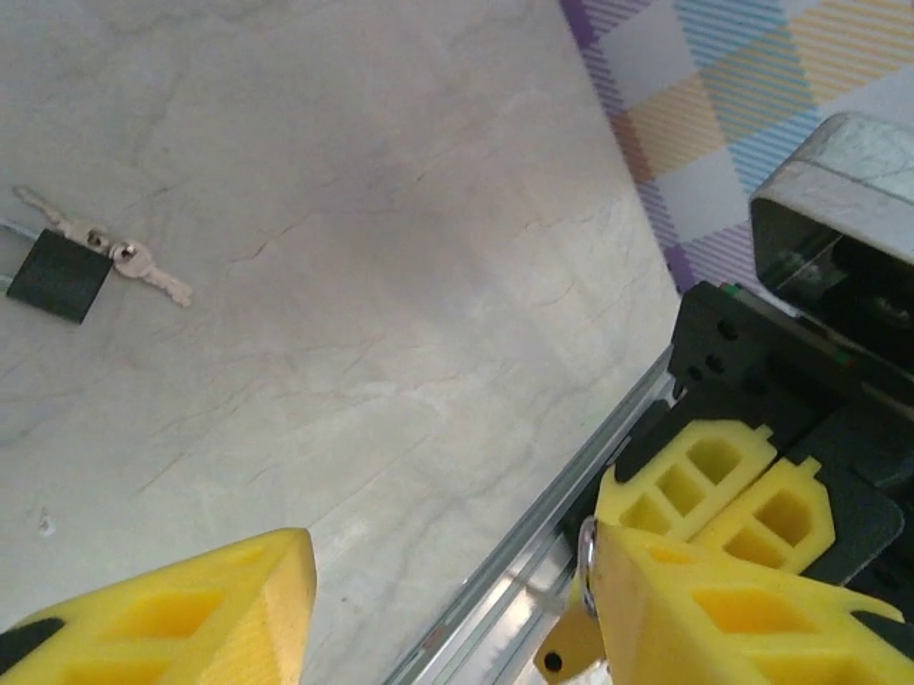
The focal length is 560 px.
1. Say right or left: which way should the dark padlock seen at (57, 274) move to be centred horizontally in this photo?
right
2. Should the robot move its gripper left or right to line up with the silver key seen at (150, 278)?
left
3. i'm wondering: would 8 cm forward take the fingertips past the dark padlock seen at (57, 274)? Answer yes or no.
no
